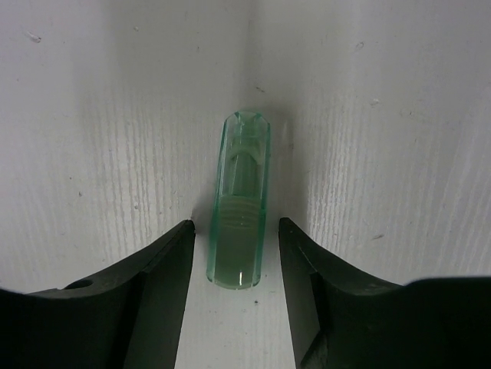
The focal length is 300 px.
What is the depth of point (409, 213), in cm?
14.5
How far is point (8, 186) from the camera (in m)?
0.15
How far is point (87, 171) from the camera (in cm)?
14.6
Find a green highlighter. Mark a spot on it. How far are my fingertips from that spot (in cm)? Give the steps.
Where the fingertips would meet: at (236, 226), depth ≈ 14.9 cm
Green highlighter: at (239, 207), depth ≈ 13.5 cm
Forward = object depth - fingertip depth = 13.5 - 14.9 = -1.4 cm
Right of the fingertips ≈ 0.2 cm
Down from the fingertips ≈ -1.0 cm
Distance = √(forward² + right² + down²) = √((-1.4)² + 0.2² + (-1.0)²) = 1.7 cm
